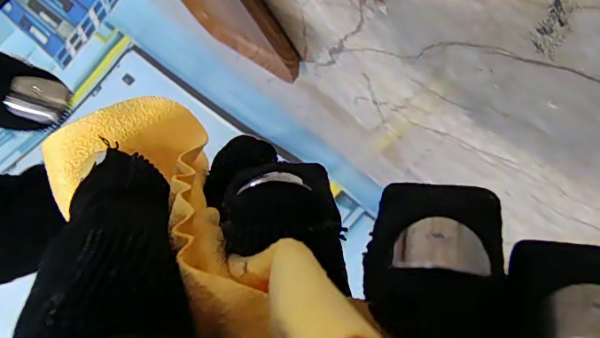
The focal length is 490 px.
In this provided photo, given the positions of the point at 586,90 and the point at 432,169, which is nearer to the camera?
the point at 586,90

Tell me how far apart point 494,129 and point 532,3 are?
8.4 cm

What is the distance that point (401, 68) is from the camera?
245mm

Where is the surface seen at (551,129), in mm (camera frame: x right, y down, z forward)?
(94, -15, 177)

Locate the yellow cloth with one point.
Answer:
[261,284]

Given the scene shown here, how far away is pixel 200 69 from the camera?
76.7 cm

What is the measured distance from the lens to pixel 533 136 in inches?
7.53

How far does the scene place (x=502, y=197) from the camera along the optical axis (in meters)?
0.26

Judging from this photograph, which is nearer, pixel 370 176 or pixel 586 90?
pixel 586 90

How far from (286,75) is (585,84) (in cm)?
26.4

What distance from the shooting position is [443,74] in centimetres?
21.3

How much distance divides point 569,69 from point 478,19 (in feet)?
0.12

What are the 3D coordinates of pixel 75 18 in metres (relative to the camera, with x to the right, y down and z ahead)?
(-0.407, -0.274, 0.901)

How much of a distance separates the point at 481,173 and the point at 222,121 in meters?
0.47

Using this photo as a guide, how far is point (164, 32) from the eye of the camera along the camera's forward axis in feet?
2.75

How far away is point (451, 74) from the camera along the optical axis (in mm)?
207

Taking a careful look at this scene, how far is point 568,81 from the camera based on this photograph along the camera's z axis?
15.0 cm

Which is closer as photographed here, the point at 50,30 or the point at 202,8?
the point at 202,8
